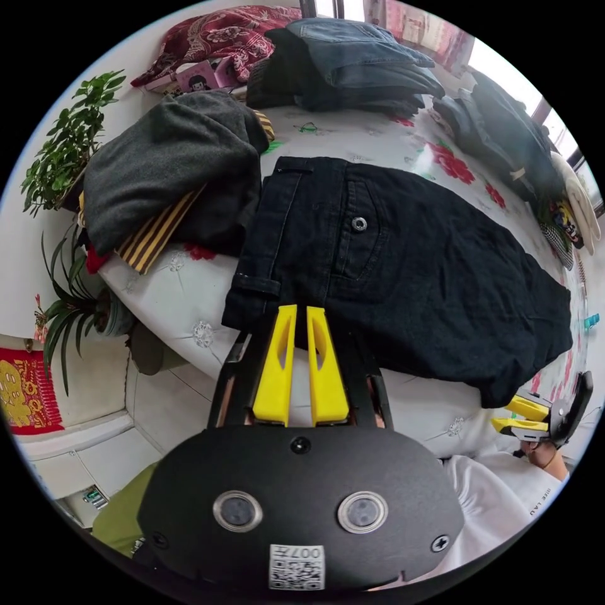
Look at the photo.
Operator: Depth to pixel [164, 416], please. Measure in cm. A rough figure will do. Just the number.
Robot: 83
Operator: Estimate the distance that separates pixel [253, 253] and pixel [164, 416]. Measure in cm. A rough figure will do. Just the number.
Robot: 141
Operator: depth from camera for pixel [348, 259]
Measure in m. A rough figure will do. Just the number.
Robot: 0.15
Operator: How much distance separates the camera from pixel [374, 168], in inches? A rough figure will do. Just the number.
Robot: 6
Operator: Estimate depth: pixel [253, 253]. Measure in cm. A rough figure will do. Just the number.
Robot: 15
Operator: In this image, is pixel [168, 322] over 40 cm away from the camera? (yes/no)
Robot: No
